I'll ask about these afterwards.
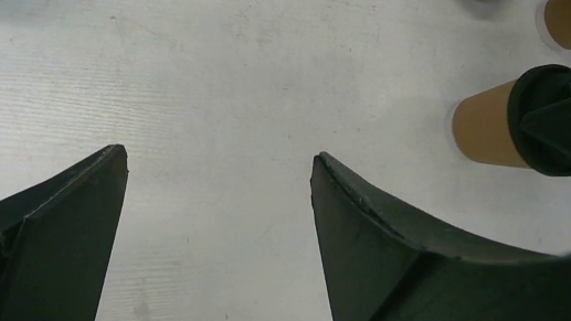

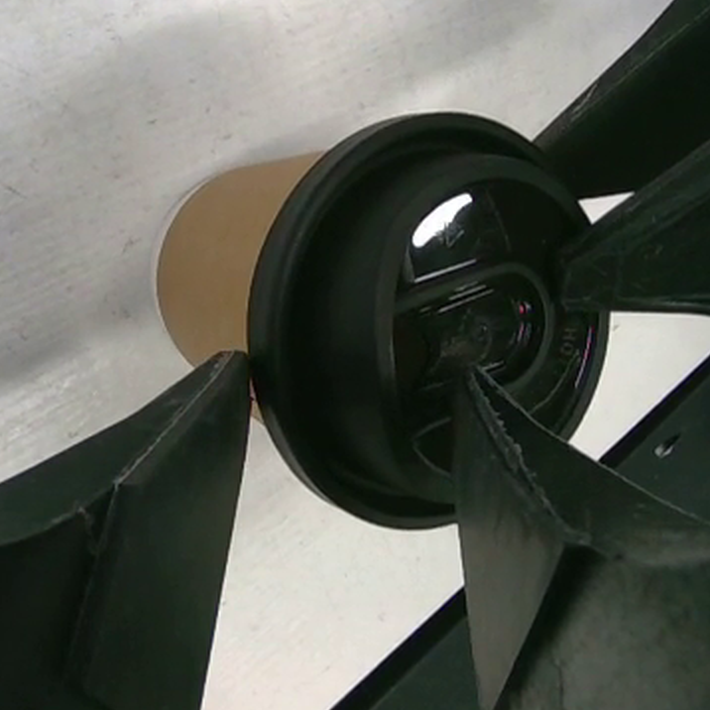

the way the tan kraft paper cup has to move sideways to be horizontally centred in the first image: left.
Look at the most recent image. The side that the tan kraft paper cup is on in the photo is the left.
